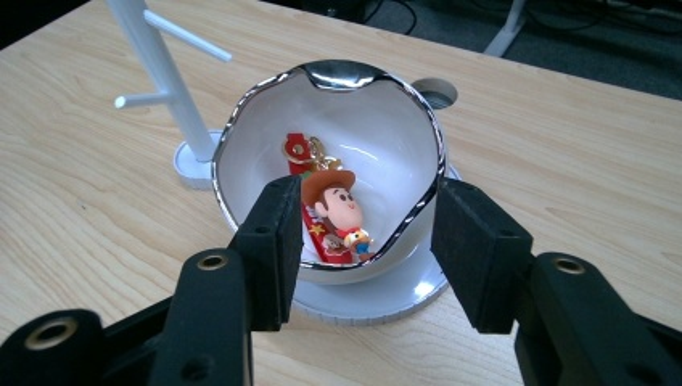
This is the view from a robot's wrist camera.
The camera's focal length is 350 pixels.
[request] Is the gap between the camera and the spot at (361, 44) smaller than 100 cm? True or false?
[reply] true
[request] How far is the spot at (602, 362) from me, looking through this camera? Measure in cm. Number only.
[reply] 4.8
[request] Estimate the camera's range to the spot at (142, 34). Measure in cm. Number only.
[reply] 21.0
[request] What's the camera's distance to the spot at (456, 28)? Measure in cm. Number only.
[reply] 151.3
